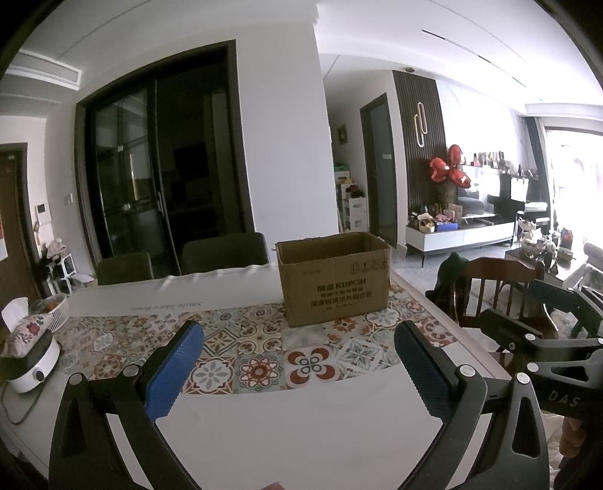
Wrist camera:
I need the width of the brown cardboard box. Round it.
about 23 cm
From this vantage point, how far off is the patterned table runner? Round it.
about 42 cm
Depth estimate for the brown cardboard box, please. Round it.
about 45 cm
